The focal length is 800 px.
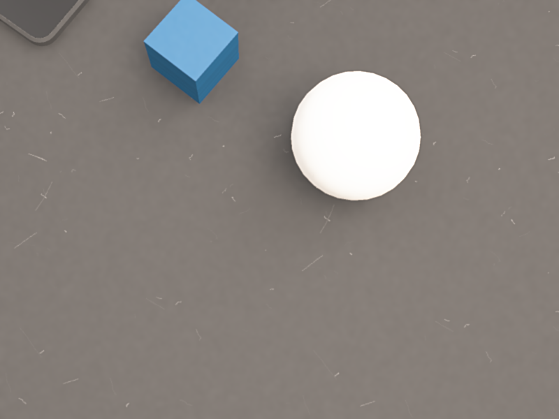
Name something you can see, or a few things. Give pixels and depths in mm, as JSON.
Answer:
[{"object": "cube", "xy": [193, 49], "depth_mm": 423}, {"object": "ball", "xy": [356, 135], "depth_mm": 386}]

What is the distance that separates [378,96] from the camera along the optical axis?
392 millimetres

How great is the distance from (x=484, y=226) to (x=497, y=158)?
40 mm

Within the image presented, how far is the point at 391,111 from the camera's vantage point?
0.391 metres

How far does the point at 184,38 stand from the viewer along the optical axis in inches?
16.71

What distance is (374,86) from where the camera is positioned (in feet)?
1.297

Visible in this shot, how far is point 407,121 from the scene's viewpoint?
395 mm

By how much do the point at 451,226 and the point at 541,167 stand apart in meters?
0.063

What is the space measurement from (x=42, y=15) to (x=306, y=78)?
0.153 m

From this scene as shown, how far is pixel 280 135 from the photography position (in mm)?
452

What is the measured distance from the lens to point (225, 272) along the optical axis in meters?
0.435

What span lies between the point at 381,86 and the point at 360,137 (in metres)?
0.031

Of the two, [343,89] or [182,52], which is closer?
[343,89]

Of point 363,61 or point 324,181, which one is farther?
point 363,61

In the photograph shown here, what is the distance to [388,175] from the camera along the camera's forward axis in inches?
15.67

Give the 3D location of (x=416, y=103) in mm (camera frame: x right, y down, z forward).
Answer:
(78, -61, 459)

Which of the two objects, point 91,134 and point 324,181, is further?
point 91,134

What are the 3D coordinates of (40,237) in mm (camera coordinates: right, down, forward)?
(-129, 15, 435)
